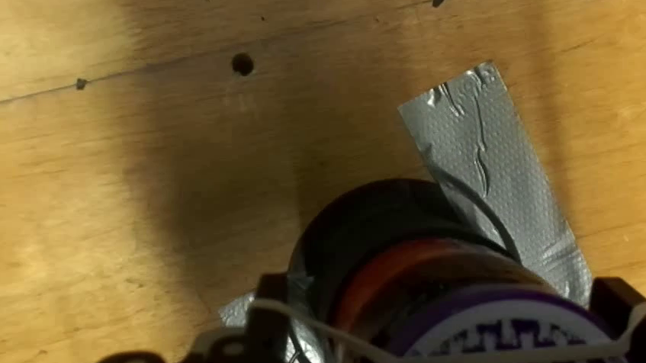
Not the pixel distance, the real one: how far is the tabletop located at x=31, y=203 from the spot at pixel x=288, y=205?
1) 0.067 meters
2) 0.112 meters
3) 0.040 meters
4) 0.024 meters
2
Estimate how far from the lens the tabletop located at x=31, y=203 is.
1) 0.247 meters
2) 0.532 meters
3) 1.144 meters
1
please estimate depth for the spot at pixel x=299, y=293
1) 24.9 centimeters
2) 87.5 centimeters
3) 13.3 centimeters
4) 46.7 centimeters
1
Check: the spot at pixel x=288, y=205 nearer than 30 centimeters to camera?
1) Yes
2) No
1
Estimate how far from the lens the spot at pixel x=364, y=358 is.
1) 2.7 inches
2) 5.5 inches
2
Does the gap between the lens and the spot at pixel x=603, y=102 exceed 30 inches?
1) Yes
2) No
2
